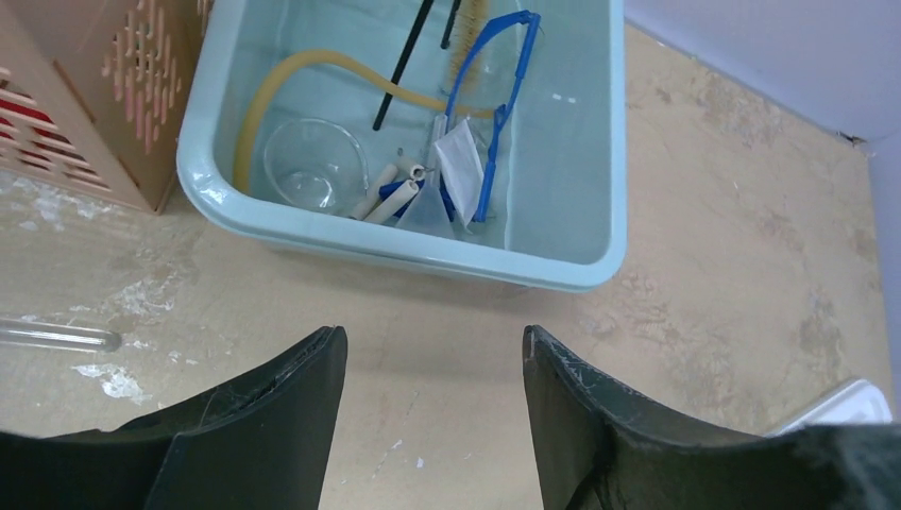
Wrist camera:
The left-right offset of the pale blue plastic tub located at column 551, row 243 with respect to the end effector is 68 millimeters to the right.
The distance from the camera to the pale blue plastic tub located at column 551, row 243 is 290 millimeters.
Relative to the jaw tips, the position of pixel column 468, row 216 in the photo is higher.
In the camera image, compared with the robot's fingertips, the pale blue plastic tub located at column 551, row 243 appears higher.
